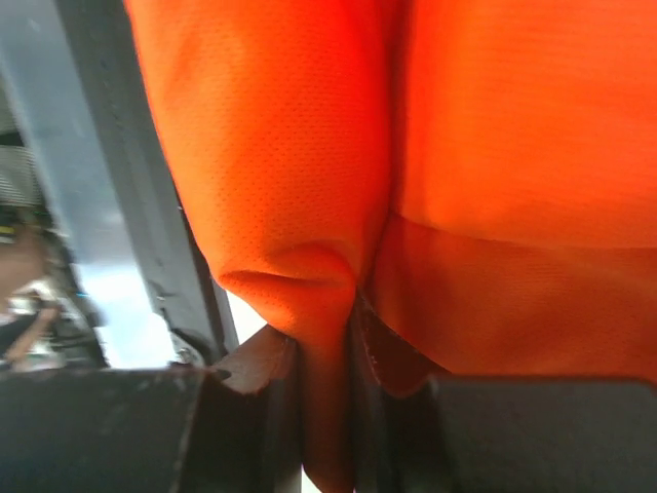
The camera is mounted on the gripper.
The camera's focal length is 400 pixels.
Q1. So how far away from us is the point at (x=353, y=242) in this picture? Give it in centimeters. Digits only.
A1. 10.4

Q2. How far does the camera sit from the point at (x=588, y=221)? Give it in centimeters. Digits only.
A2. 9.3

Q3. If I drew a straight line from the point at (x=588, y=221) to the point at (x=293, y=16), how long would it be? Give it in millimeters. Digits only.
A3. 81

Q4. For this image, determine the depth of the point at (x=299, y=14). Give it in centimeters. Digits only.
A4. 8.2

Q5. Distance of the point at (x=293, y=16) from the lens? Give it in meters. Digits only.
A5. 0.081

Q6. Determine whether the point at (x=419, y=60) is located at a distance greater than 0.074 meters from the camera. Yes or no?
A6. Yes

